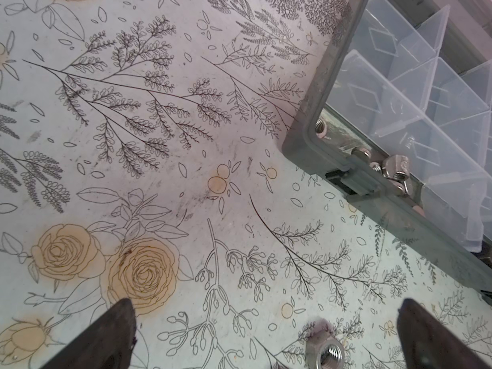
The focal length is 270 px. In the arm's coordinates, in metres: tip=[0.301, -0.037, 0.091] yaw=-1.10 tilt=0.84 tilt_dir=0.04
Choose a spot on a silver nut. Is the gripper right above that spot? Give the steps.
Silver nut: at (327, 356)
Going straight down, the gripper lands at: (208, 283)
Gap right in the image ≈ 0.083 m
Gap up in the image ≈ -0.048 m
Image right, in the arm's axes = (cos(yaw), sin(yaw)) = (cos(-1.10), sin(-1.10)) = (0.454, -0.891)
Image up, in the arm's axes = (-sin(yaw), cos(yaw)) = (0.891, 0.454)
Move = gap right × image right + gap up × image up = 0.083 × (0.454, -0.891) + (-0.048) × (0.891, 0.454) = (-0.005, -0.096) m
Target = tip + move = (0.301, -0.037) + (-0.005, -0.096) = (0.296, -0.133) m
Length of the move = √((-0.005)² + (-0.096)²) = 0.096 m
Lined up (within 0.02 m)? 0.096 ≥ 0.02, so no
